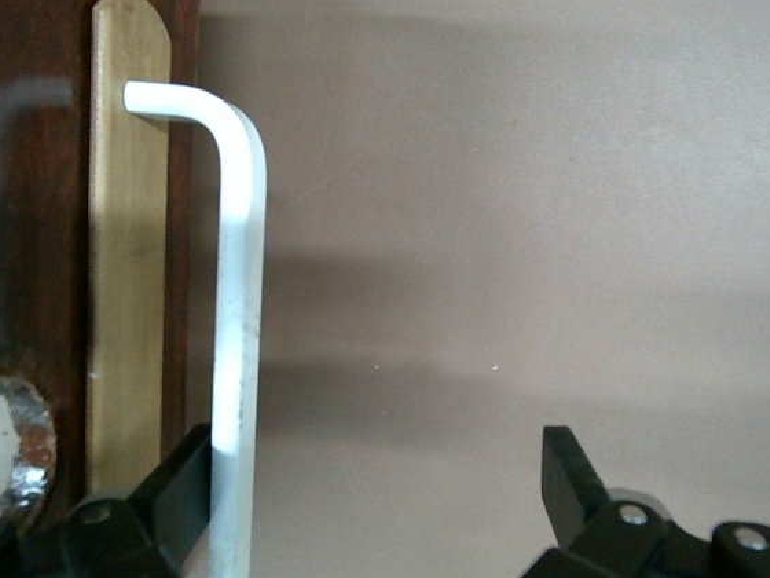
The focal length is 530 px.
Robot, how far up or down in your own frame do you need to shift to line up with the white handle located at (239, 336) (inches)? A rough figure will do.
Up 2 in.

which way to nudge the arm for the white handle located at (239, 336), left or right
Left.

